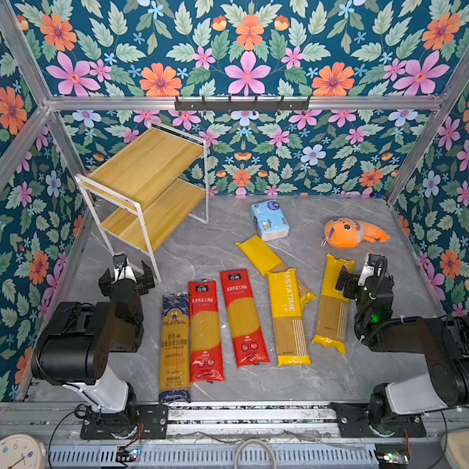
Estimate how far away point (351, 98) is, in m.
0.95
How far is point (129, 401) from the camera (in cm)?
67.7
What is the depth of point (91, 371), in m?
0.47
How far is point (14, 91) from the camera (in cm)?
84.4
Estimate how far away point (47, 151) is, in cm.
100.4
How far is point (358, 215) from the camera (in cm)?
118.0
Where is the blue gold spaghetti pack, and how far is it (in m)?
(176, 357), 0.835 m
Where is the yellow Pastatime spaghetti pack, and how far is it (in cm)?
(284, 285), 94.6 cm
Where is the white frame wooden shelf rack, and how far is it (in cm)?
(156, 181), 81.5 cm
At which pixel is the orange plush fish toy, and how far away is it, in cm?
(342, 232), 101.5 cm
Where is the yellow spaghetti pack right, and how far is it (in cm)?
(332, 324), 88.9 cm
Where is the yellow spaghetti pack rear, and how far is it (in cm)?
(267, 261), 102.7 cm
